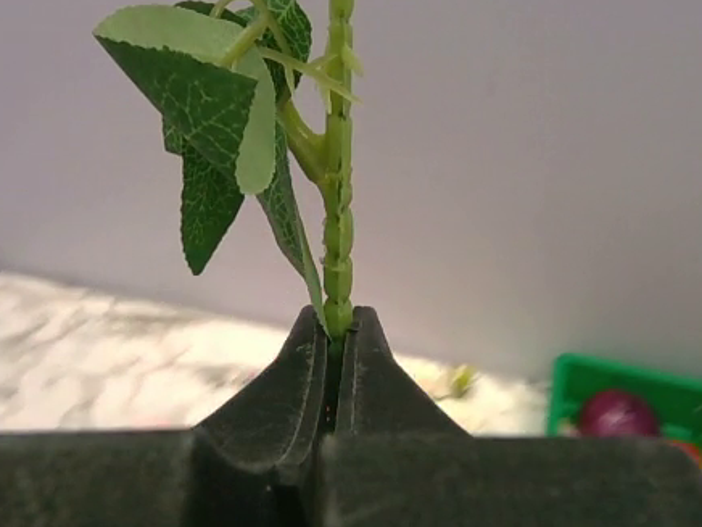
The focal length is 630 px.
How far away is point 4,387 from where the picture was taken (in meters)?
0.693

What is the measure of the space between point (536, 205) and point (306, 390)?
1.612 ft

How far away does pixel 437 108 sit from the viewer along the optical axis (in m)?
0.524

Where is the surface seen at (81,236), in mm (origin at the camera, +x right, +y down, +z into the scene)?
(-324, -33, 764)

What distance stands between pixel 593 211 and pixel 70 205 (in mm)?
572

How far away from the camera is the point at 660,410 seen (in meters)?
0.600

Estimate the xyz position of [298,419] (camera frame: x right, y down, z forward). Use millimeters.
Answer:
(-7, 21, 84)

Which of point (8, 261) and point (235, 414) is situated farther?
point (8, 261)

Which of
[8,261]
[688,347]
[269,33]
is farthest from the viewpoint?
[8,261]

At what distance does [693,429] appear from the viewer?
0.595 meters

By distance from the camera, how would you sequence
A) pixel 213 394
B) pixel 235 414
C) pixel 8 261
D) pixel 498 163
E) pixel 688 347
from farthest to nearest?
1. pixel 8 261
2. pixel 213 394
3. pixel 688 347
4. pixel 498 163
5. pixel 235 414

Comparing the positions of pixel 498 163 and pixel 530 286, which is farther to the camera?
pixel 530 286

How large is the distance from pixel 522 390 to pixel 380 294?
18.1 cm

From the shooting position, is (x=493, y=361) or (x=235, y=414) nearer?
(x=235, y=414)

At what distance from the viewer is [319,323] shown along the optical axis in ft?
0.430

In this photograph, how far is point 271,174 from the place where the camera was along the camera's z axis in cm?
10.2

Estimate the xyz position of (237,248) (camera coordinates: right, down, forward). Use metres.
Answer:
(-0.124, -0.016, 0.698)

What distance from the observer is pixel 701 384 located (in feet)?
1.916

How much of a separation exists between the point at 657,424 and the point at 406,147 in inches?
13.43

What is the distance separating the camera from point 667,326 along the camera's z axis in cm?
58.5

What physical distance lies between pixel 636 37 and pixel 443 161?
0.182 m

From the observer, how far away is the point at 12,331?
762mm

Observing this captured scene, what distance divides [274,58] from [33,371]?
709mm
